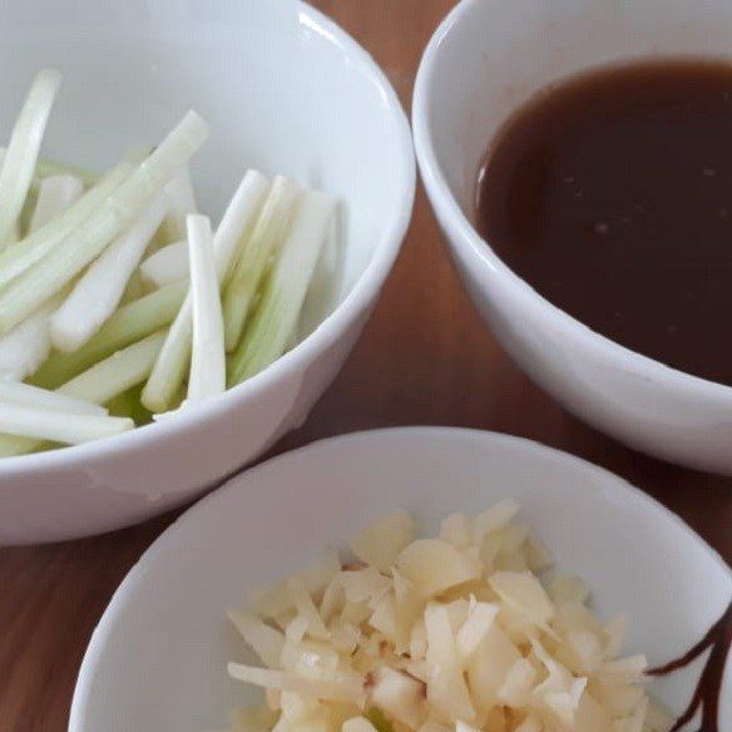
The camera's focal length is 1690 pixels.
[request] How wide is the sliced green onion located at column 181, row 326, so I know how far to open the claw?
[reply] Close to 6 millimetres.
